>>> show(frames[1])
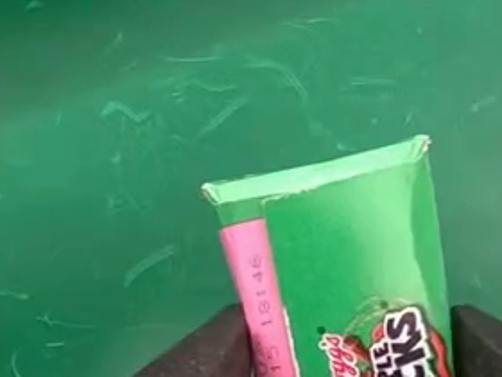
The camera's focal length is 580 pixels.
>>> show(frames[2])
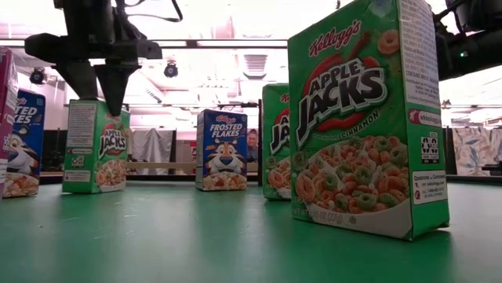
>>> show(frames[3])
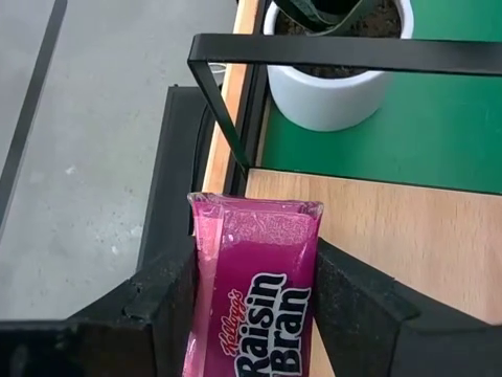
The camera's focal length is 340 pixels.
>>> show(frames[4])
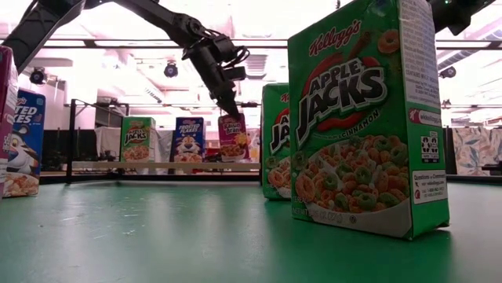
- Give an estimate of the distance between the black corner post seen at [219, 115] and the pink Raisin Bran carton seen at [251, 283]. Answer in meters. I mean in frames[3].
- 0.089m
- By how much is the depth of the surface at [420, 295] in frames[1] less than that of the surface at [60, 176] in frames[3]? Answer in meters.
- 1.152m
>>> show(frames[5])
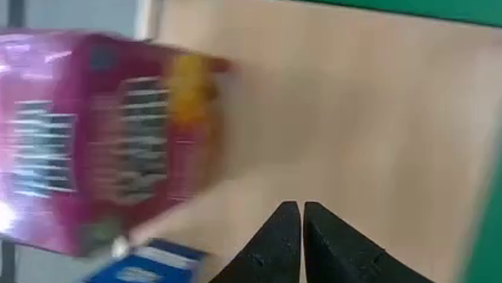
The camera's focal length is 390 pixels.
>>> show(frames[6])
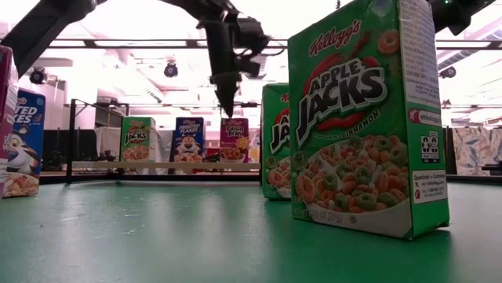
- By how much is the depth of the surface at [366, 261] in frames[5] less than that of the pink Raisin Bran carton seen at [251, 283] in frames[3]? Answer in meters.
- 0.024m
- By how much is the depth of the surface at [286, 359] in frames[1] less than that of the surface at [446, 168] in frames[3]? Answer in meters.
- 0.177m
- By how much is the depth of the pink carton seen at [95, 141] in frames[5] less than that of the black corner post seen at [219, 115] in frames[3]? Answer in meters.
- 0.030m
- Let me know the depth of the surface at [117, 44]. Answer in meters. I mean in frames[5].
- 0.130m
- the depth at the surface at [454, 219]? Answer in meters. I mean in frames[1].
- 0.206m
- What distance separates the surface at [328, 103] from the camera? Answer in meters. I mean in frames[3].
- 0.242m
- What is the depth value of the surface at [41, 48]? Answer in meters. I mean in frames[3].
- 1.402m
